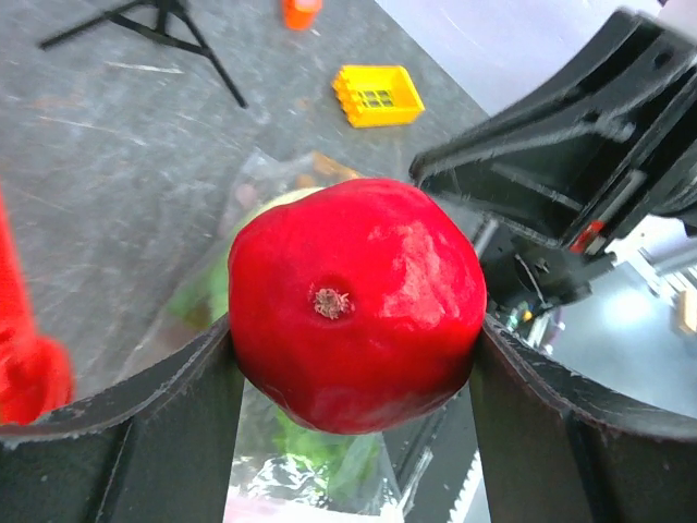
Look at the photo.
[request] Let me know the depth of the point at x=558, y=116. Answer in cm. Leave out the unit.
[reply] 20.5
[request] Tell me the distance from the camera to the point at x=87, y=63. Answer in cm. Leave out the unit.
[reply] 45.0
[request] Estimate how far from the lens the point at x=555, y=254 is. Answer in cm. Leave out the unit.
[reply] 45.5
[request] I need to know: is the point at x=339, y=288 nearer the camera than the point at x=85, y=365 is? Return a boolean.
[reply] true
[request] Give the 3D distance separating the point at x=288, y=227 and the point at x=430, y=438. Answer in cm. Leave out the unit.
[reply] 40.4
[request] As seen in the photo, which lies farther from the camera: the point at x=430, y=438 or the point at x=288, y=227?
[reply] point at x=430, y=438
